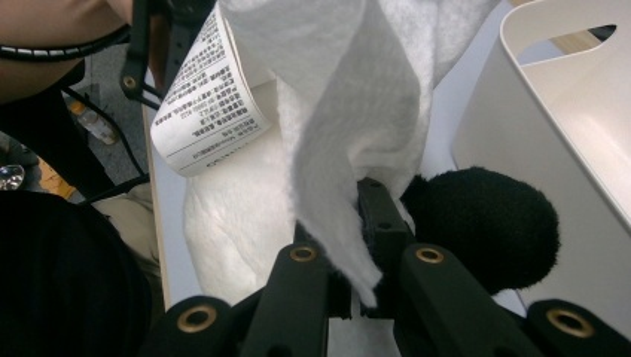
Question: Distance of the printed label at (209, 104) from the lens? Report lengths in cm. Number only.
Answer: 13.7

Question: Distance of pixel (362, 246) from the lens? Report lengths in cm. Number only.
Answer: 8.2

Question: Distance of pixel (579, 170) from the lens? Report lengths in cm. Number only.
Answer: 16.8

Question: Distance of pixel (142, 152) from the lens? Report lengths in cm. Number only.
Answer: 122.5

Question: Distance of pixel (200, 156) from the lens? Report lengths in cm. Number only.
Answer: 15.0

